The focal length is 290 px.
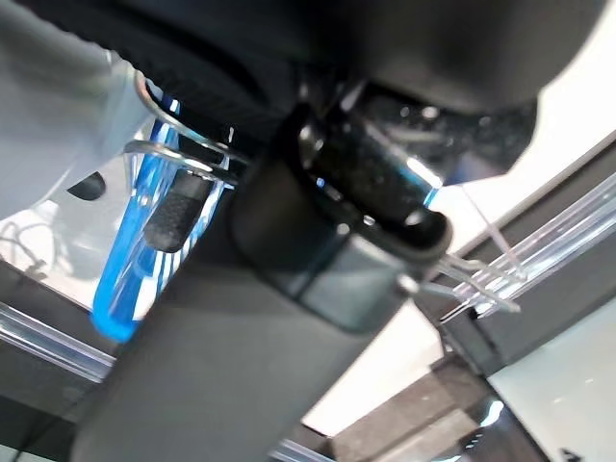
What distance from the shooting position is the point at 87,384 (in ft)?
1.770

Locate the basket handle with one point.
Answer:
(181, 159)
